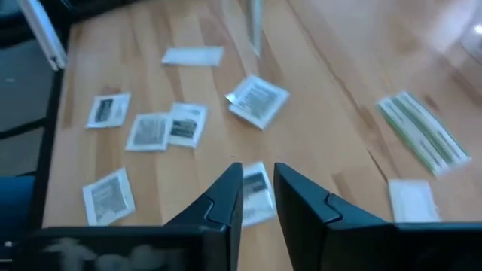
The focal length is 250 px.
- lens-to-narrow white packet at x=108, y=194 distance: 27 cm
- depth of the thin white packet at x=108, y=114: 33 cm
- viewer distance to the white strip at x=414, y=207: 21 cm
- the narrow white packet at x=108, y=194 est. width: 6 cm
